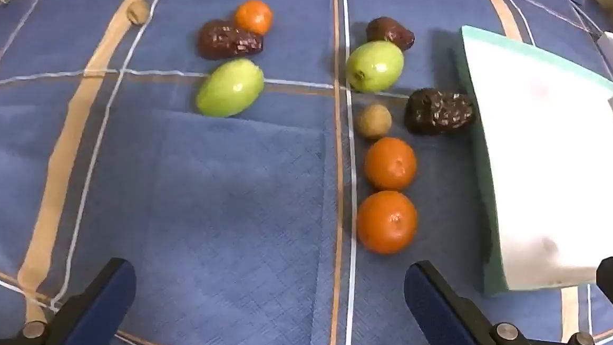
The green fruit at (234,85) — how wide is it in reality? 0.037 m.
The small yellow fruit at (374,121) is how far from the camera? 0.213 m.
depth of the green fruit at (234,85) 0.226 m.
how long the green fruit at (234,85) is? 0.052 m.
